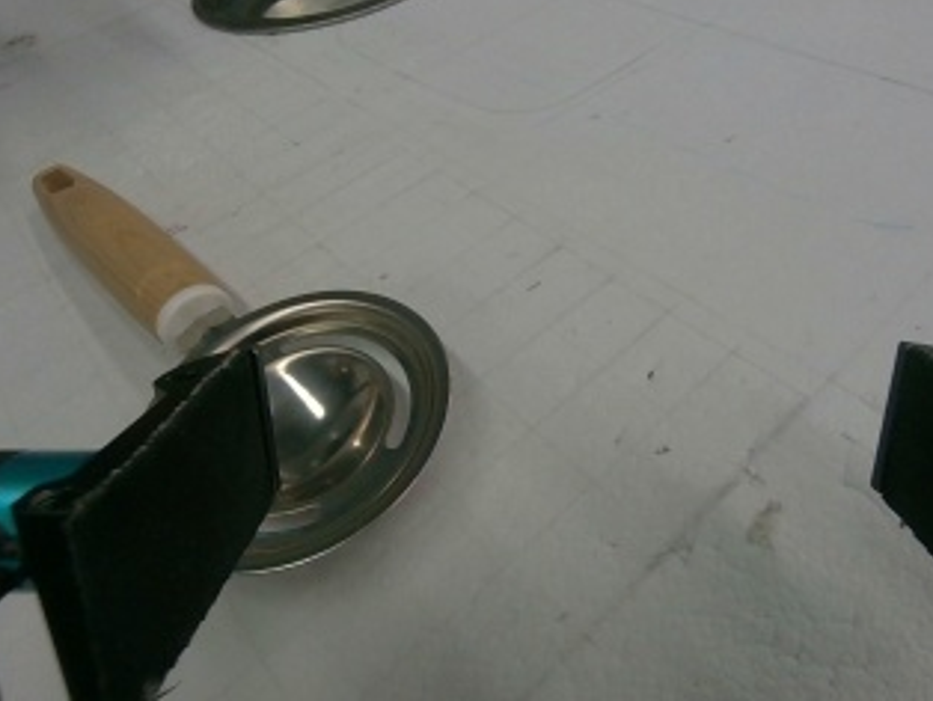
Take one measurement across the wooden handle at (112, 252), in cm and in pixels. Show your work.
True span ≈ 2.1 cm
Opposite edges: (94, 271), (146, 218)
Span in pixels = √((146 − 94)² + (271 − 218)²) = 74 px
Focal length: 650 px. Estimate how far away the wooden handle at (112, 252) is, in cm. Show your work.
Depth = focal length × true span ÷ span in pixels = 650 × 2.1 ÷ 74 = 18.4 cm
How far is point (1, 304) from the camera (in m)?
0.20
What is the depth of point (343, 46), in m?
0.29
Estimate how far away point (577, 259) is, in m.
0.18
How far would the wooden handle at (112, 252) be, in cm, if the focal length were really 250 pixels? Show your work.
Depth = focal length × true span ÷ span in pixels = 250 × 2.1 ÷ 74 = 7.1 cm
